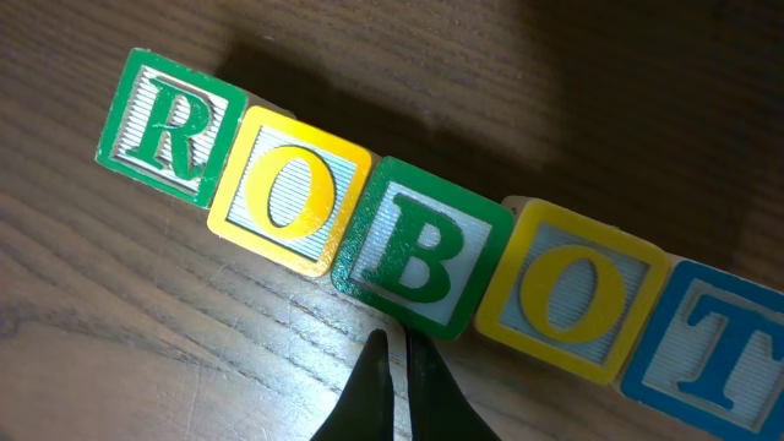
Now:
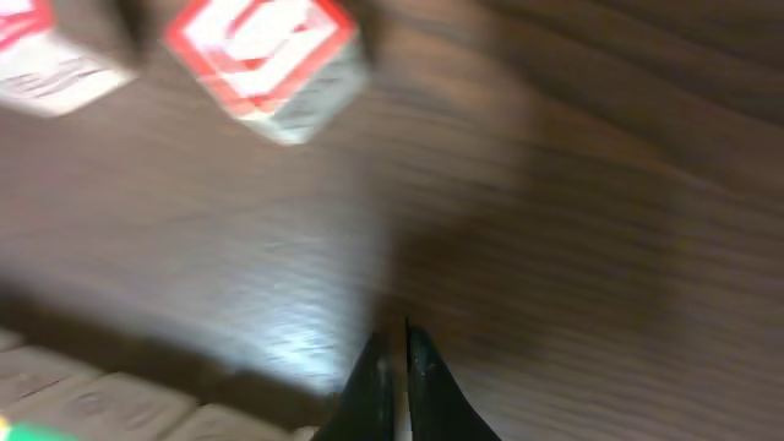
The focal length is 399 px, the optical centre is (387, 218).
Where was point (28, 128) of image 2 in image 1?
out of view
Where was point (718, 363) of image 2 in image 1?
out of view
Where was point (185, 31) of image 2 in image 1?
out of view
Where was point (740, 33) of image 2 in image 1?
out of view
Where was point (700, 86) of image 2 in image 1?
out of view
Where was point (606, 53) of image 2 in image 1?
out of view
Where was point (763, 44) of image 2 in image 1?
out of view
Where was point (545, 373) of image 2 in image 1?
out of view
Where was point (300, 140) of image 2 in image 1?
out of view
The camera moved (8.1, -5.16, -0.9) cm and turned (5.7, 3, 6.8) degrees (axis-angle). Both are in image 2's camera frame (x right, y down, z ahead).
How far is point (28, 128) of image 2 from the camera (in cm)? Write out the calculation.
Same point in image 1: out of view, so can't triangulate
Depth by eye ≈ 12.4 cm
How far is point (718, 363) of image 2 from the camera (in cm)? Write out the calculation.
Same point in image 1: out of view, so can't triangulate
Depth by eye ≈ 10.7 cm
